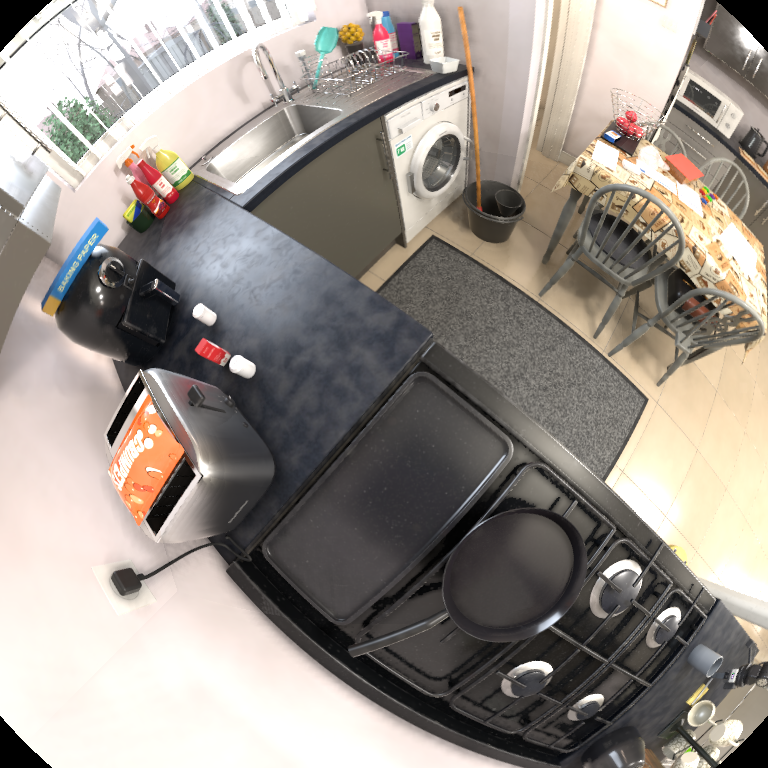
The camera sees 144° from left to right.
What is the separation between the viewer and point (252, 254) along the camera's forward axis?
0.661 m

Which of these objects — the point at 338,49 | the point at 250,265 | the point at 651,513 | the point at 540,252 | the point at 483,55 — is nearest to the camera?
the point at 250,265

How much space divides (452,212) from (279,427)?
1.724 metres

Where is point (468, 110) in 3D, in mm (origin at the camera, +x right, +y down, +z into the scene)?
(434, -1405, 1084)

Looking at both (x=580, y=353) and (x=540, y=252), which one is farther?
(x=540, y=252)

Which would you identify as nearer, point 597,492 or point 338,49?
point 597,492

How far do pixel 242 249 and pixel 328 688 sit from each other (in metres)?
0.985

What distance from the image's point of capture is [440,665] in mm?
407

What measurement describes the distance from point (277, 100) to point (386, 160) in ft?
1.892

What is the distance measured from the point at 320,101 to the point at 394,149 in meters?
0.390

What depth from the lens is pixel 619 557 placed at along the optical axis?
1.313ft

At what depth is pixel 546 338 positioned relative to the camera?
1394 millimetres

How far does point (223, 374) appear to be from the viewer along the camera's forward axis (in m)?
0.591

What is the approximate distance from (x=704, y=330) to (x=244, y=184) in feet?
6.237

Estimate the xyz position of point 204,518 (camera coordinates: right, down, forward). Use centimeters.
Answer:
(-27.2, 20.4, 37.8)

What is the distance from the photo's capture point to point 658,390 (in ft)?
4.002

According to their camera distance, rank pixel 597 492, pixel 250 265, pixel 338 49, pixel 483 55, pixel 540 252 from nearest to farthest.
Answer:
pixel 597 492
pixel 250 265
pixel 483 55
pixel 338 49
pixel 540 252

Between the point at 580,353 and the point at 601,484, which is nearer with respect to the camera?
the point at 601,484

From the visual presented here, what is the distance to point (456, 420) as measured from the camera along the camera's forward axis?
1.669ft

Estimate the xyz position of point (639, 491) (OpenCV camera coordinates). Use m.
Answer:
(1.326, 0.558, 1.127)

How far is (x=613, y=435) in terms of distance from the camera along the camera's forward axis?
4.007 feet

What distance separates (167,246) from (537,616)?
4.417ft

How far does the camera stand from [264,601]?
1.450 ft
